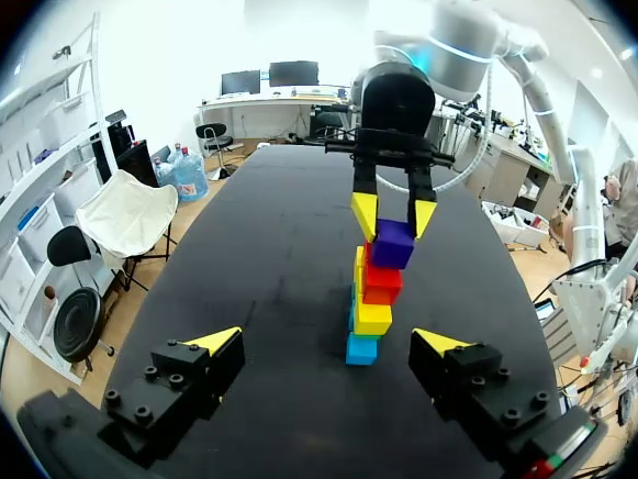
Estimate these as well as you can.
The surface at <357, 235> has a depth from the camera of 416mm.
The surface at <255, 344> has a depth from the camera of 257mm.
The surface at <231, 87> has a depth from the camera of 2563mm.
The surface at <311, 154> has a depth from the camera of 706mm.
